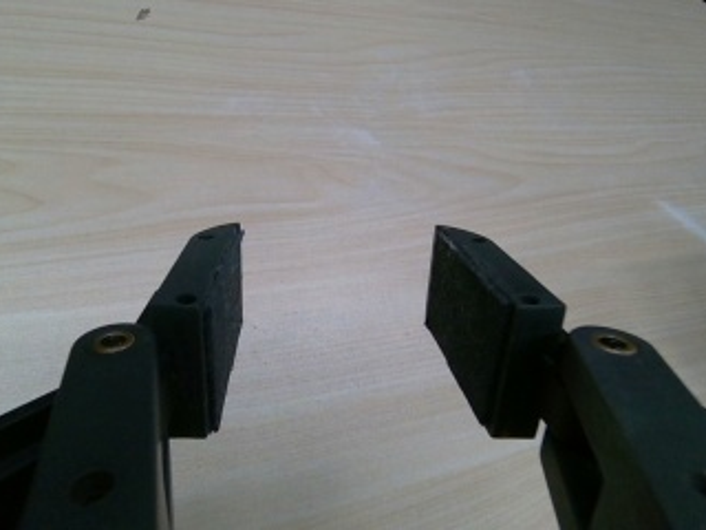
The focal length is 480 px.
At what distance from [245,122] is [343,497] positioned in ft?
0.57

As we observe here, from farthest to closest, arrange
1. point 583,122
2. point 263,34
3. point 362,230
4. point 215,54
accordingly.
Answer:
point 583,122 > point 263,34 > point 215,54 > point 362,230

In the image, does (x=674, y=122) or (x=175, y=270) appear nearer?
(x=175, y=270)

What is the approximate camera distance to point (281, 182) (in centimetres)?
21.6

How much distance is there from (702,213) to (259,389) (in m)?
0.31

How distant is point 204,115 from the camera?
0.742ft

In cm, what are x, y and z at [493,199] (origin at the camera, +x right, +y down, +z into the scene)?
(7.2, -3.4, 25.9)

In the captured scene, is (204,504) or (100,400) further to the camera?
(204,504)

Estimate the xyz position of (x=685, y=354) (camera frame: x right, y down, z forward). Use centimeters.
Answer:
(15.1, 4.1, 23.4)

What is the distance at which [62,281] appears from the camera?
15.5cm

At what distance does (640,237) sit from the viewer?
0.28m

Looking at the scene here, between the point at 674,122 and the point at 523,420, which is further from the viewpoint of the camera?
the point at 674,122

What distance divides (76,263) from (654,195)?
0.33m

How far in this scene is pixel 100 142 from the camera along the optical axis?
19.6cm

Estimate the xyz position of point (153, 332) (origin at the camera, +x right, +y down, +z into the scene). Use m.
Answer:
(-0.032, 0.011, 0.074)

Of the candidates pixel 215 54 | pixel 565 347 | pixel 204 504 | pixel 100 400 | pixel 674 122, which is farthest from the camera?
pixel 674 122

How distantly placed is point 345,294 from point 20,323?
0.11 meters

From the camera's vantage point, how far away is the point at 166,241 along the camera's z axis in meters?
0.18

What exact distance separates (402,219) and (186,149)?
0.10 m

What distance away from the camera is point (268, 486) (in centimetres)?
14.0

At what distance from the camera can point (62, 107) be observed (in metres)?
0.20

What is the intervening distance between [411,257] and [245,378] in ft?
0.31

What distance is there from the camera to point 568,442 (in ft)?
0.25
